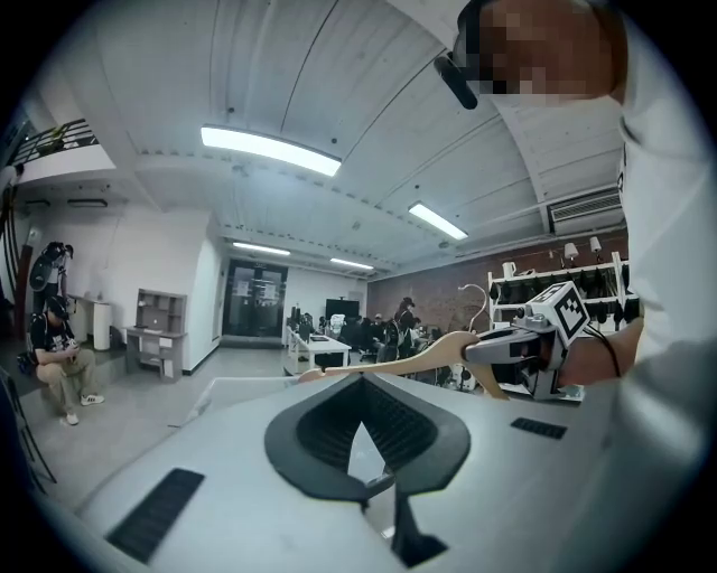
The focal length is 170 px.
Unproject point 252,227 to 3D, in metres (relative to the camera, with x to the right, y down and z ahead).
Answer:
(-2.257, -1.292, 3.197)

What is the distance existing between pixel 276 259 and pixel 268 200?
2710 mm

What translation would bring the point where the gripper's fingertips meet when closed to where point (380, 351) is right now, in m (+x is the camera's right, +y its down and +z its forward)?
(0.528, 1.466, 3.702)

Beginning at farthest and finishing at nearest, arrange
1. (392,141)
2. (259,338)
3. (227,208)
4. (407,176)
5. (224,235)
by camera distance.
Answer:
(259,338), (224,235), (227,208), (407,176), (392,141)

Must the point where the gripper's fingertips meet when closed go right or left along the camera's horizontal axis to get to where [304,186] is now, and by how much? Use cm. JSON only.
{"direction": "left", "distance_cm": 73.4}

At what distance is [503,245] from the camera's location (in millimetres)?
2728

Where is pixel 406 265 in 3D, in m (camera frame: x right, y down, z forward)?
(1.423, -0.639, 4.824)

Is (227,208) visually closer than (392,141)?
No

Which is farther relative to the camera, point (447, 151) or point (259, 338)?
point (259, 338)

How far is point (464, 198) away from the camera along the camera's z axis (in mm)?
2025

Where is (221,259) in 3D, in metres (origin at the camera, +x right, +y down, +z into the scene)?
(-3.394, -0.712, 3.526)

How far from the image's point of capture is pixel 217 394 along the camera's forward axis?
1.633 feet

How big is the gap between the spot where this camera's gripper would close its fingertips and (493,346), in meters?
0.185

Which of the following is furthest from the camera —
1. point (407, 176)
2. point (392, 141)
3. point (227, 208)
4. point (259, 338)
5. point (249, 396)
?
point (259, 338)

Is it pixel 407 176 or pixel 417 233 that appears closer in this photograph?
pixel 407 176

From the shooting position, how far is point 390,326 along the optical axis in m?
2.859

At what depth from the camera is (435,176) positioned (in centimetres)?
173.6

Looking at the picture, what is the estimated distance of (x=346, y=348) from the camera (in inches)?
92.60

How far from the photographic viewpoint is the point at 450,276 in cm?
365.9

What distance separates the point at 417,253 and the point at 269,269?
14.786 feet

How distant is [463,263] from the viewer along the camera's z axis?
3.453 meters

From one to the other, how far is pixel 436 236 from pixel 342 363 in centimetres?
300.3

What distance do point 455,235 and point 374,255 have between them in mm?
2542

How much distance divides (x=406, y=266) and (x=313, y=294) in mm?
3015

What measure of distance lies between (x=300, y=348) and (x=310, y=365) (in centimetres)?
208.8

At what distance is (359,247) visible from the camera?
419.8 cm

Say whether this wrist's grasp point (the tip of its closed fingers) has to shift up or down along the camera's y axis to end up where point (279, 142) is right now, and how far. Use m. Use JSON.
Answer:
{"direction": "up", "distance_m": 1.174}
